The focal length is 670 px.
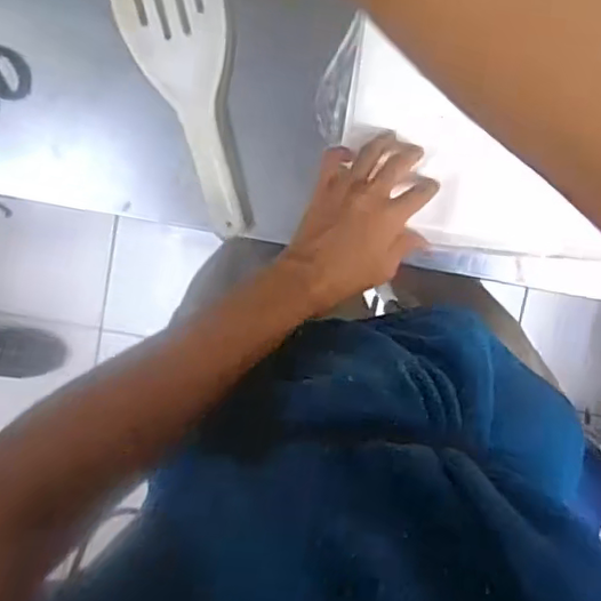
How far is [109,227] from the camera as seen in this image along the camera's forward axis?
1.587 m

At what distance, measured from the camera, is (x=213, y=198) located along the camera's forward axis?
624 mm

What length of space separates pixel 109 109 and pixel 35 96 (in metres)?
0.067

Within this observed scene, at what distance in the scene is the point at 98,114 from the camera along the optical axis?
0.644 meters

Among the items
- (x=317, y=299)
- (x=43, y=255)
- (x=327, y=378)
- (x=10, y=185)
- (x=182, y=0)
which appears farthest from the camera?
(x=43, y=255)

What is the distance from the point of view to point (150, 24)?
0.606 metres

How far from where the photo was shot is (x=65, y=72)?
2.099 ft

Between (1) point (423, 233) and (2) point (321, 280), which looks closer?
(2) point (321, 280)

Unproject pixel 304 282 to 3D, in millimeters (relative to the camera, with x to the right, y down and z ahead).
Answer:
(6, -16, 526)

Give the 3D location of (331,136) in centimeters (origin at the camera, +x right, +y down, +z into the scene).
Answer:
(3.0, -15.2, 60.7)

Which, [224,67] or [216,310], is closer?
[216,310]

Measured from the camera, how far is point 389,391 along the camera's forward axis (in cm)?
46.9

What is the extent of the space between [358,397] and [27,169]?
39.5 centimetres

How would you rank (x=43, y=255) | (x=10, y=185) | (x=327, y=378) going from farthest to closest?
(x=43, y=255), (x=10, y=185), (x=327, y=378)

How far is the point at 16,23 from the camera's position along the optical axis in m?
0.635

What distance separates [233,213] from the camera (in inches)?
24.70

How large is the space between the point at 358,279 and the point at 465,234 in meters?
0.138

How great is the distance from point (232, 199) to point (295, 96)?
11.0 centimetres

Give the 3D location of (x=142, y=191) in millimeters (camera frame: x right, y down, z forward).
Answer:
(-140, -104, 646)

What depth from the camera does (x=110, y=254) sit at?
1605 millimetres

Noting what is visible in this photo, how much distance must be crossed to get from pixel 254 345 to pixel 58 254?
1.229m

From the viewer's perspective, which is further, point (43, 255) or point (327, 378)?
point (43, 255)

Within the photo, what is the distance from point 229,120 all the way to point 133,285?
1.053 metres
